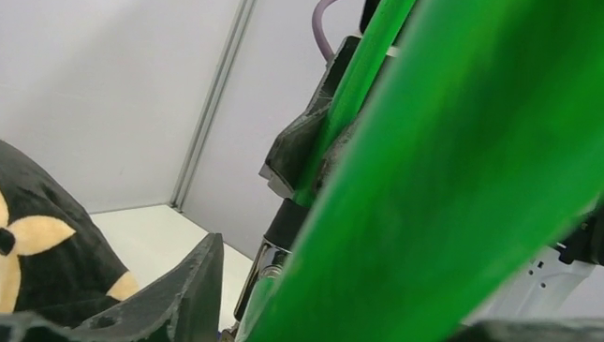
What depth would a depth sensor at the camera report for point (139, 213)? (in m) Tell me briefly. Roughly 0.913 meters from the viewpoint.
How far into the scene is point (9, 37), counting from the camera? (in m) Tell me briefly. Depth: 0.578 meters.
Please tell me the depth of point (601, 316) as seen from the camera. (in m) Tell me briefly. Estimated at 0.744 meters.
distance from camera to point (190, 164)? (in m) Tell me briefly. Approximately 1.076 meters.
